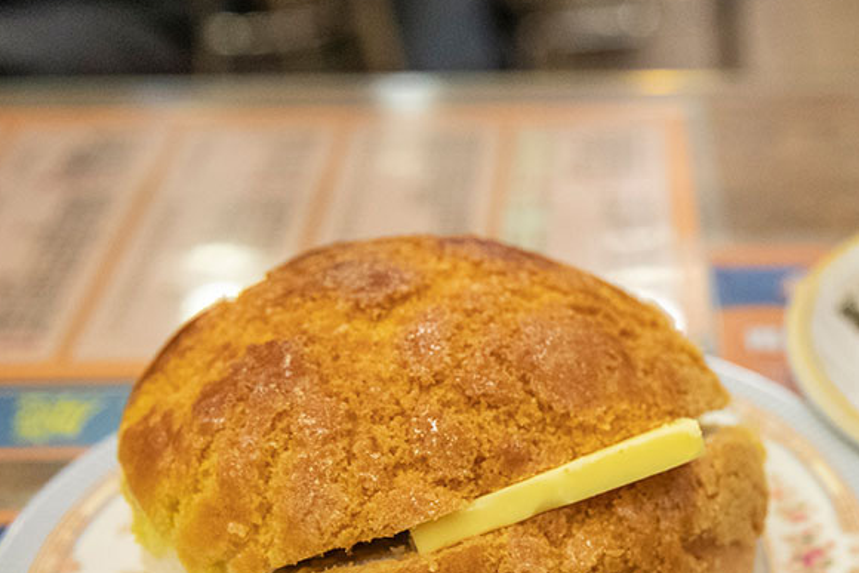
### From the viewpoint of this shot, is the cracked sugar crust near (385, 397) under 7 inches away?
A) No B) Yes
A

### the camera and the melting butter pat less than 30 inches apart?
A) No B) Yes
B

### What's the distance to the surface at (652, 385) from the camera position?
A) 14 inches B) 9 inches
A

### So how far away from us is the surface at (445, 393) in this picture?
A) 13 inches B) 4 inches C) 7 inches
A

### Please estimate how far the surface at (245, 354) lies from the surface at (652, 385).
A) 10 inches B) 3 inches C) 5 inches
B

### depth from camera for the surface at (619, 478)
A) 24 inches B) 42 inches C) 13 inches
C

